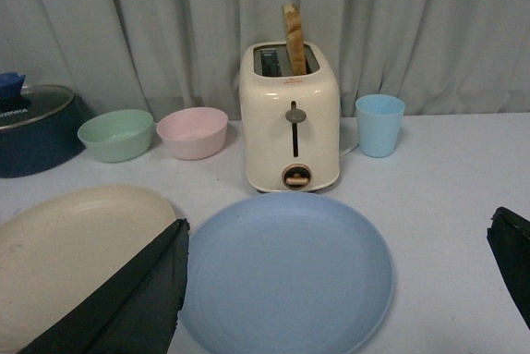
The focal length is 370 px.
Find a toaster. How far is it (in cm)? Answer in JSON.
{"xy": [290, 111], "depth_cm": 43.2}
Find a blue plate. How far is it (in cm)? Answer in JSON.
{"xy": [290, 273], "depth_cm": 39.3}
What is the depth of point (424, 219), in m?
0.468
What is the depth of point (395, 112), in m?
0.595
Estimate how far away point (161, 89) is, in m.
0.656
